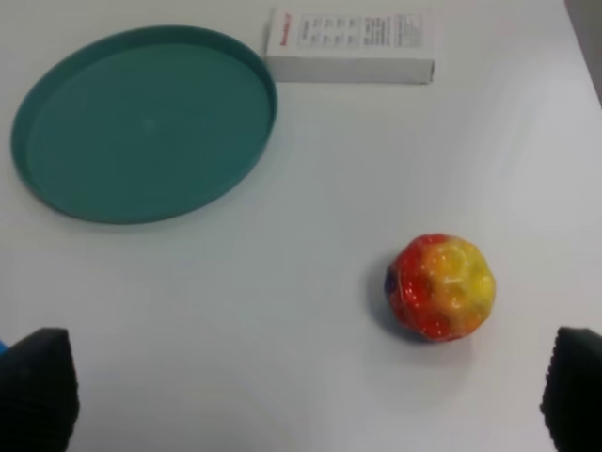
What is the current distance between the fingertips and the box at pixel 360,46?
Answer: It's 0.445 m.
